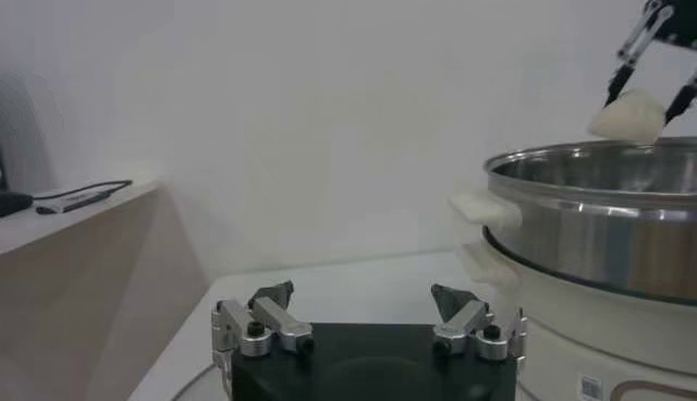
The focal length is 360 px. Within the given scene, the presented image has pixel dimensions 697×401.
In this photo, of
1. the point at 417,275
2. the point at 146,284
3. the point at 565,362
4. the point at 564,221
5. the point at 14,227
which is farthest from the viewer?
the point at 146,284

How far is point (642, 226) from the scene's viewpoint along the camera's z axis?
237 mm

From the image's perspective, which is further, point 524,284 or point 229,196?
point 229,196

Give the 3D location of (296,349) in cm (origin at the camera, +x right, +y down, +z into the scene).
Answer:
(-2.2, 6.2, 15.0)

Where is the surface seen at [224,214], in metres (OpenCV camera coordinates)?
(-0.243, 0.023, 0.694)

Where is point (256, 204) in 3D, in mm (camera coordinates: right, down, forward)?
(-180, 4, 689)

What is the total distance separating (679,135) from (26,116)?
3.937 ft

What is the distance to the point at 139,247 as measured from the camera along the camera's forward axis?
0.710 m

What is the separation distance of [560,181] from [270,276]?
511 millimetres

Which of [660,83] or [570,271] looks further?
[660,83]

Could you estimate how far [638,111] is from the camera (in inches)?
13.79

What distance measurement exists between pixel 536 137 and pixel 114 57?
772 mm

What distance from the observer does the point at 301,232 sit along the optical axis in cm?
70.4

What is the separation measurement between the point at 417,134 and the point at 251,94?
31.0 centimetres

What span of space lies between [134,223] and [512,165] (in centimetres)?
68.0

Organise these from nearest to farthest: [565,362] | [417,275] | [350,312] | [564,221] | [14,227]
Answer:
[564,221] → [565,362] → [14,227] → [350,312] → [417,275]

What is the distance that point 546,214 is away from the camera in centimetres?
28.4

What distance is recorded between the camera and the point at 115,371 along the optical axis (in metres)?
0.781

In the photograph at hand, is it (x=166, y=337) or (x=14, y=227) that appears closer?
(x=14, y=227)

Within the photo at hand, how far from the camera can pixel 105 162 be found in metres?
0.668

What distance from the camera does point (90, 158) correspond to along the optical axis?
666 mm

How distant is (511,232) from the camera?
1.057 ft

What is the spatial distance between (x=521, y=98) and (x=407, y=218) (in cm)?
29.9
